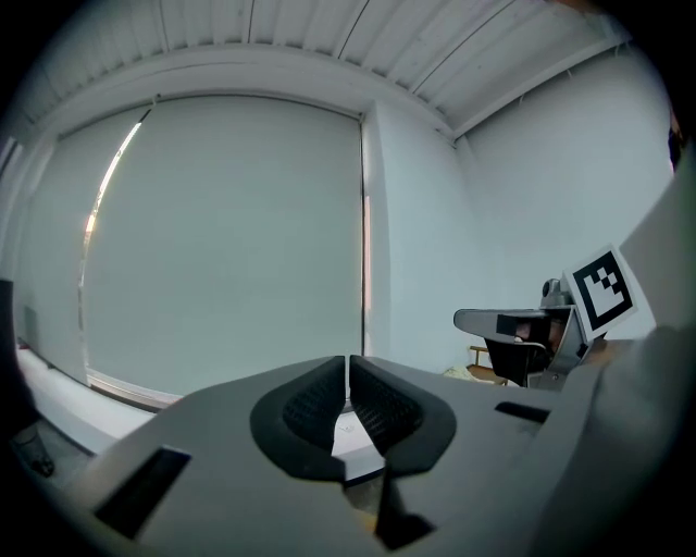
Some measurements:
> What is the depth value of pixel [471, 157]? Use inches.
56.7
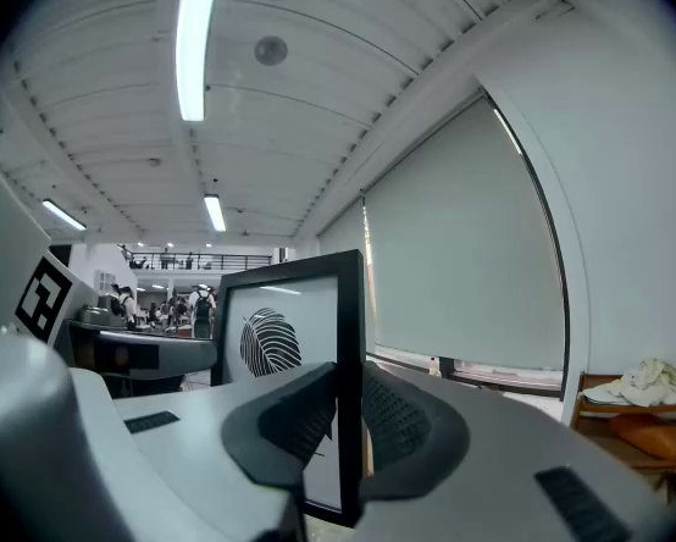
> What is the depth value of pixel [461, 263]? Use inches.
55.5
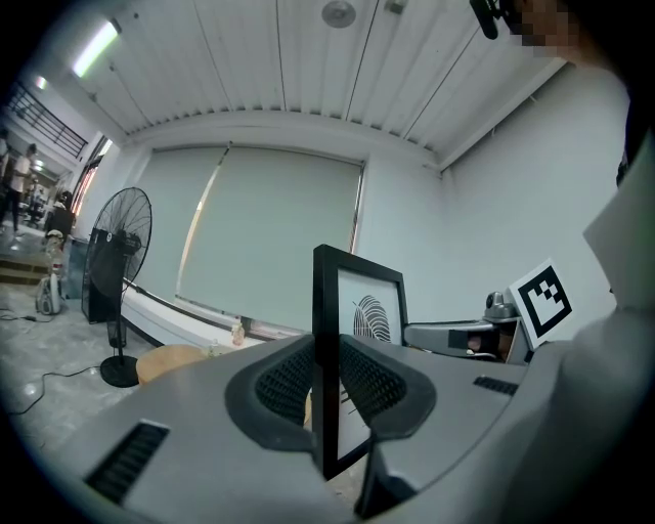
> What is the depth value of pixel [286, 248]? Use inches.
68.7
